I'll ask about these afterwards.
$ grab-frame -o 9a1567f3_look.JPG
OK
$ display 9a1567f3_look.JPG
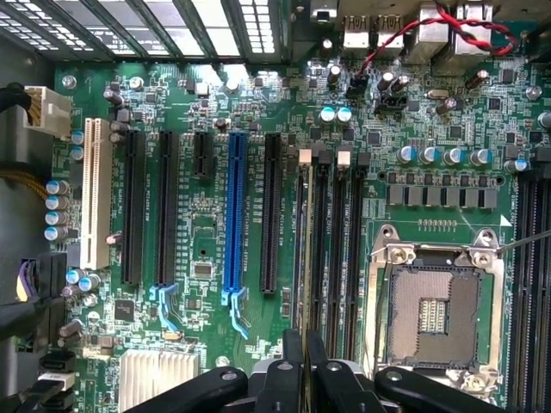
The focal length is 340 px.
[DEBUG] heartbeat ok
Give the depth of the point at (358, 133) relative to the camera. 19.7 cm.
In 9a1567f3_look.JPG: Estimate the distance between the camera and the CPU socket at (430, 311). 19.5 cm.
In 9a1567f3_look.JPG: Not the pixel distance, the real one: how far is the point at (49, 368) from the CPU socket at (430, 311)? 22.9 cm.
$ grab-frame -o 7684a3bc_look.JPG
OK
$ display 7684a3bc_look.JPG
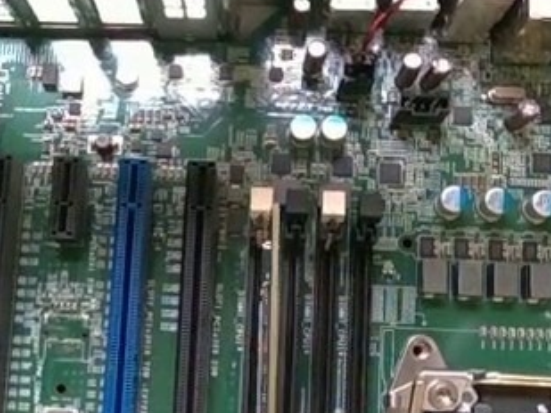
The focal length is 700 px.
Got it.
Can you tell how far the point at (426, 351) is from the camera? 21.2 cm.
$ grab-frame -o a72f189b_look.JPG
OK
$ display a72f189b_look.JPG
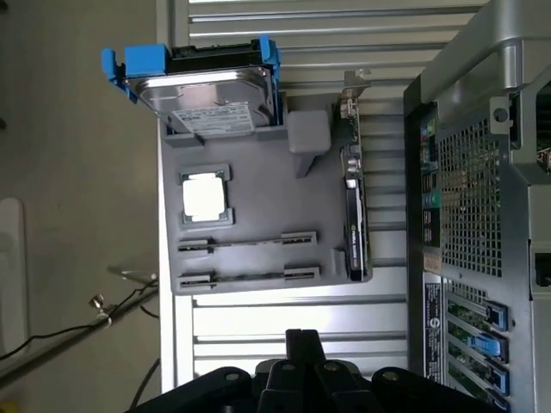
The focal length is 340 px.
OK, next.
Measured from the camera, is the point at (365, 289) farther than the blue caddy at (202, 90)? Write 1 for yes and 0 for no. 1
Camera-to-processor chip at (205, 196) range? 35.3 cm.
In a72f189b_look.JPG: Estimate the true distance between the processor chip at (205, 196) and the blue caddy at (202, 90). 13.6 cm.
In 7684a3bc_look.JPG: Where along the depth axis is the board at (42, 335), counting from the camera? 20.7 cm.
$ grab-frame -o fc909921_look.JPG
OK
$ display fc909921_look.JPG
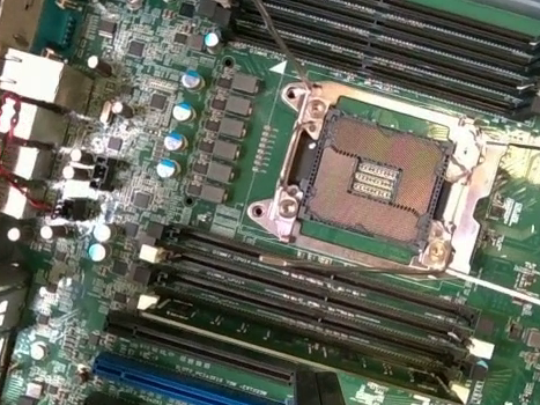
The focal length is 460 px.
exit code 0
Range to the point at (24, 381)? 21.9 cm.
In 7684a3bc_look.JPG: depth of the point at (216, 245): 21.5 cm.
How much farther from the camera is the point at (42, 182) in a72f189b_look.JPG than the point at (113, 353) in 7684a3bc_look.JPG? 109.6 cm.
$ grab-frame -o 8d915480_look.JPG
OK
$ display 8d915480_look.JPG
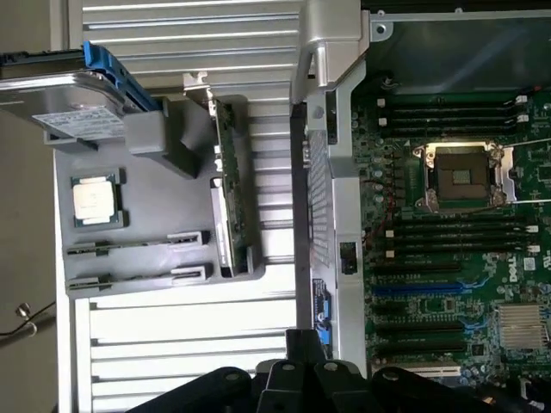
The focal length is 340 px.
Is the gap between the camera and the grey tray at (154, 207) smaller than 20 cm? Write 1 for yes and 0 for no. 0
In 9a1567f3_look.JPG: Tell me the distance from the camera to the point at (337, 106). 19.7 cm.
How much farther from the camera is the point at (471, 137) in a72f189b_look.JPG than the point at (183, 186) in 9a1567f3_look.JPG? 5.7 cm.
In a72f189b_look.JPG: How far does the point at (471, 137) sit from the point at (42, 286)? 149.5 cm.
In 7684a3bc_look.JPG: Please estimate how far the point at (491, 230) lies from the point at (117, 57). 13.0 cm.
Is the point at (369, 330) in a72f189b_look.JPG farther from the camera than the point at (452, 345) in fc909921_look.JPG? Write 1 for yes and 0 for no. 1
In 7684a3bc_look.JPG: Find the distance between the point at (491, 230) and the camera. 22.1 cm.
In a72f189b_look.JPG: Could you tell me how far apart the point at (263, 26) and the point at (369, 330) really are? 36.0 cm.
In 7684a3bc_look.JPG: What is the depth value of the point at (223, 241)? 21.7 cm.
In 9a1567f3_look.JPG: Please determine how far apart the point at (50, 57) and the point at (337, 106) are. 17.5 cm.
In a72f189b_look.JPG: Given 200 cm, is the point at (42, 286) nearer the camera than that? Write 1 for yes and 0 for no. 1
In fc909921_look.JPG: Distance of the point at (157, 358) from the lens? 21.6 cm.
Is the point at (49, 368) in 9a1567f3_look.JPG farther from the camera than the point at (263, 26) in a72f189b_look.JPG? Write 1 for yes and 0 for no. 0
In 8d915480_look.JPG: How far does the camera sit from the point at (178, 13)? 39.5 cm.
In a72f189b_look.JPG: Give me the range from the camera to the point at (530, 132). 21.4 cm.
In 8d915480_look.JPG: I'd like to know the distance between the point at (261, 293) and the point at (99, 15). 37.5 cm.
